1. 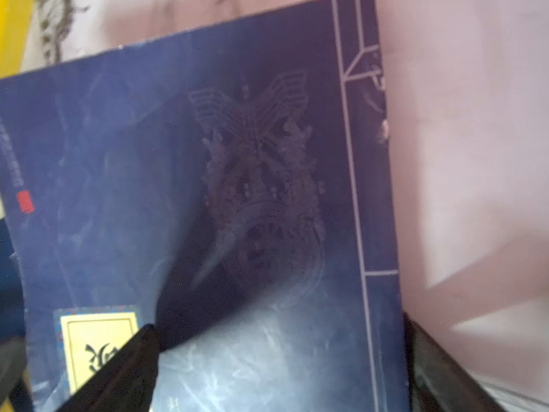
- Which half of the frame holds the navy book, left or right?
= left
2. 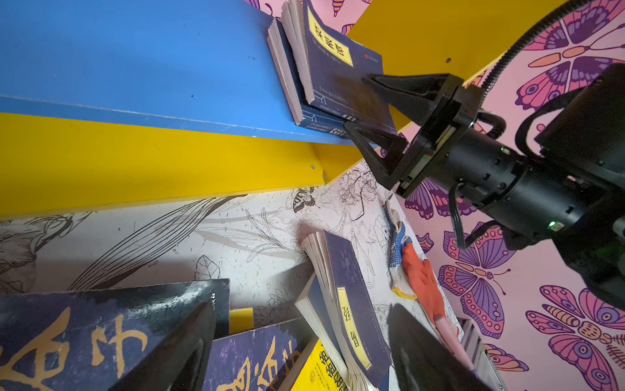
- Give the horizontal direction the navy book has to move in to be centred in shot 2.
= right
